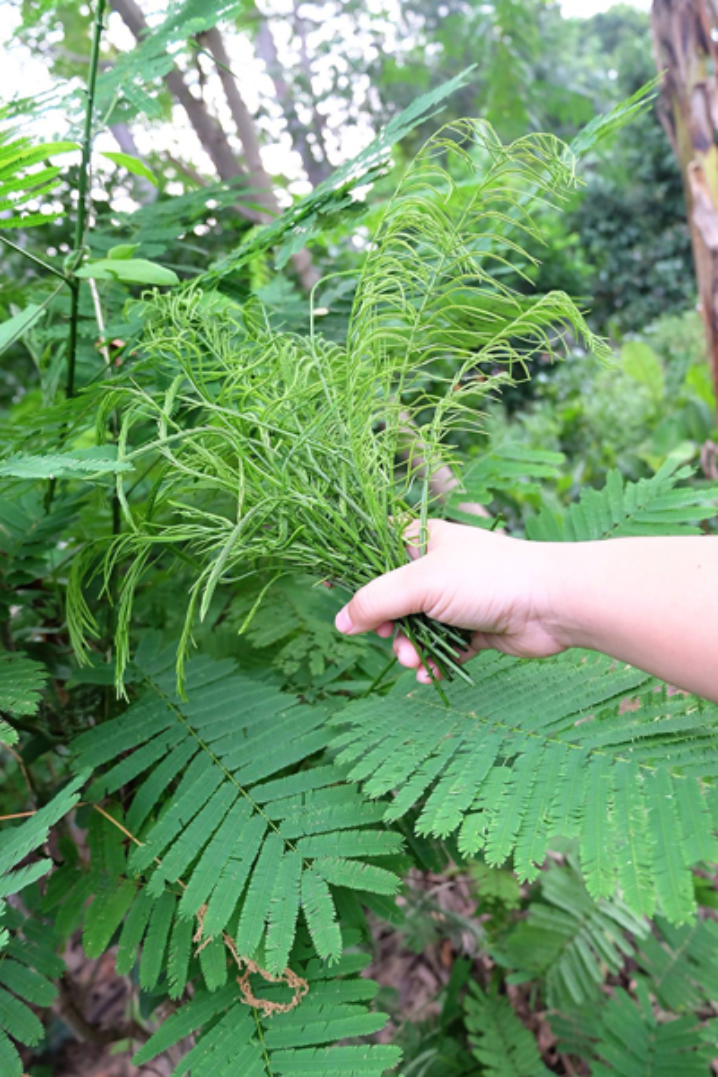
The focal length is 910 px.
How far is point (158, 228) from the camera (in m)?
0.709
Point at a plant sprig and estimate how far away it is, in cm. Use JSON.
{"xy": [340, 406], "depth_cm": 51.0}
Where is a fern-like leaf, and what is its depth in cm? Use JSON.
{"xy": [227, 824], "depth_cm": 48.8}
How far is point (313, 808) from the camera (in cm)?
48.8
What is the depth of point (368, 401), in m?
0.520
